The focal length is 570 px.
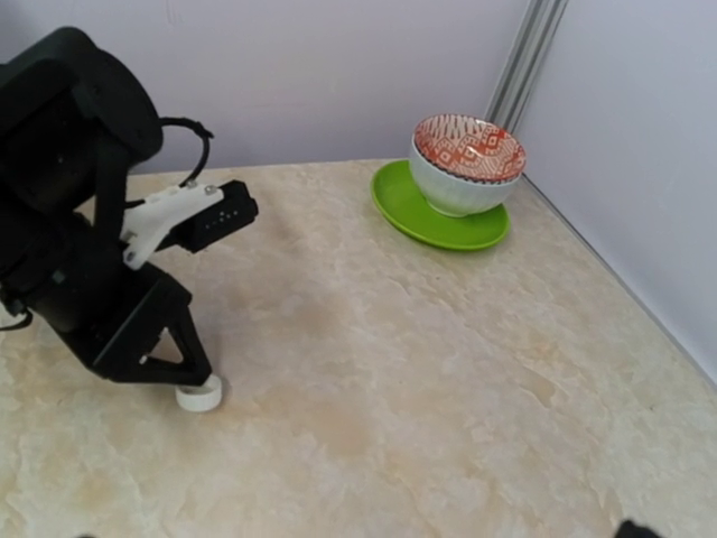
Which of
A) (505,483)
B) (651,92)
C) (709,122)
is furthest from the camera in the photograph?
(651,92)

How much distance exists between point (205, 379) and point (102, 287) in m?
0.111

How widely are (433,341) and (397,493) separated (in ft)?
0.472

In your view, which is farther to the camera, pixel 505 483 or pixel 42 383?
pixel 505 483

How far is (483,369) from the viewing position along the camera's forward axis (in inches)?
17.94

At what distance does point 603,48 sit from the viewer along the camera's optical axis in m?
0.604

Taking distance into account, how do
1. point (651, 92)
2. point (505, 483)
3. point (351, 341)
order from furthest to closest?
1. point (651, 92)
2. point (351, 341)
3. point (505, 483)

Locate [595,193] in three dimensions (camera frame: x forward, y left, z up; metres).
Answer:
(0.650, -0.290, 0.091)

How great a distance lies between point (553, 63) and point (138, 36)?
0.491 metres

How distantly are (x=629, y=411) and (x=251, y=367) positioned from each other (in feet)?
1.042

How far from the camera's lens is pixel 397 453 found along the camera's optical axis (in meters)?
0.381

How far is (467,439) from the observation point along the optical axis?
401 mm

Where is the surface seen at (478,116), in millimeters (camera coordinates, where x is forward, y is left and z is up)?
(756, -172, 209)

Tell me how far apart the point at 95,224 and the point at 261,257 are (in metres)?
0.240

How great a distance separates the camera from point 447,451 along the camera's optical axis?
1.282 feet

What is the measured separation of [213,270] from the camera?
0.470m

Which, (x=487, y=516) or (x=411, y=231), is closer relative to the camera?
(x=487, y=516)

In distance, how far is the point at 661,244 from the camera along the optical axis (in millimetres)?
576

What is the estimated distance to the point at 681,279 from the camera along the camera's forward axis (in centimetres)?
55.7

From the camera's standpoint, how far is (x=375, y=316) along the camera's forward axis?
473 millimetres

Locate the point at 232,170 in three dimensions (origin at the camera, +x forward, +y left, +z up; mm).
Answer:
(582, 125, 102)

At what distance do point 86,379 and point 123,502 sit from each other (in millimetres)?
95

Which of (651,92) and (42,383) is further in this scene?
(651,92)
